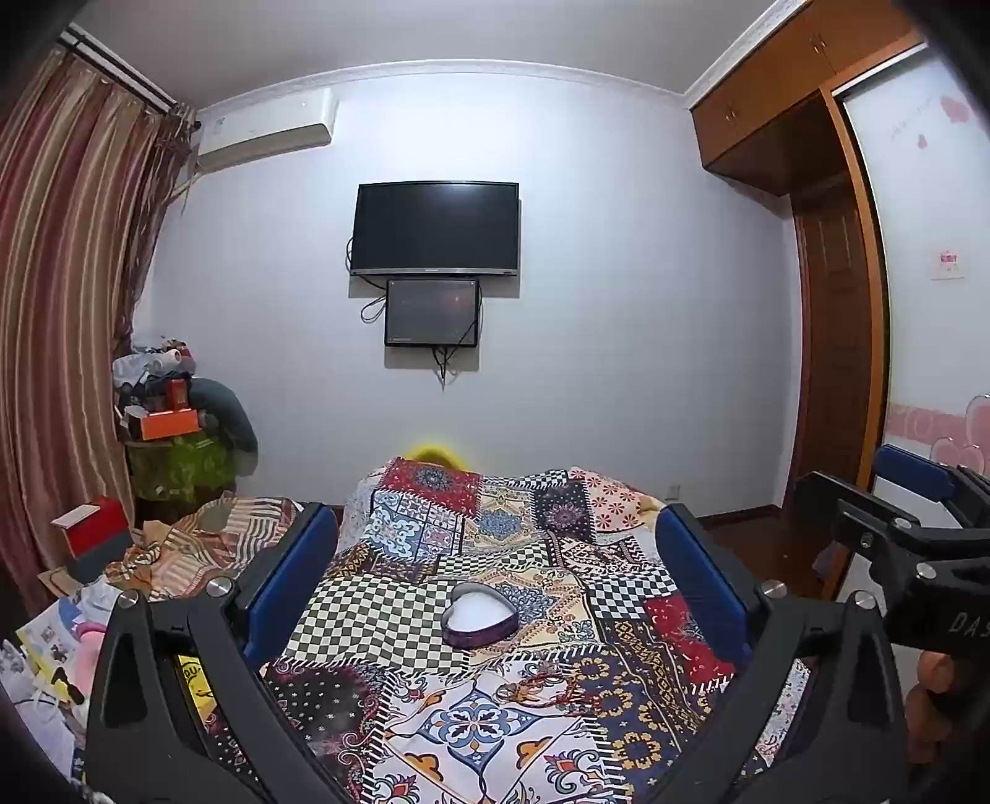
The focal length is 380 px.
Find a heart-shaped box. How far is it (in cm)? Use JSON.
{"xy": [480, 619], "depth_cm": 43.5}
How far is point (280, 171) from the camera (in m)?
1.453
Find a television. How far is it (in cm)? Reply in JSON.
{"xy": [435, 227], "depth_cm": 149.2}
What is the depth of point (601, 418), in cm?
172.0
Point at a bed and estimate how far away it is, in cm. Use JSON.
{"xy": [434, 681], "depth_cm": 32.5}
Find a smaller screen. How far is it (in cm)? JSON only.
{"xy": [432, 313], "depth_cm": 153.2}
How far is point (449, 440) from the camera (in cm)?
167.7
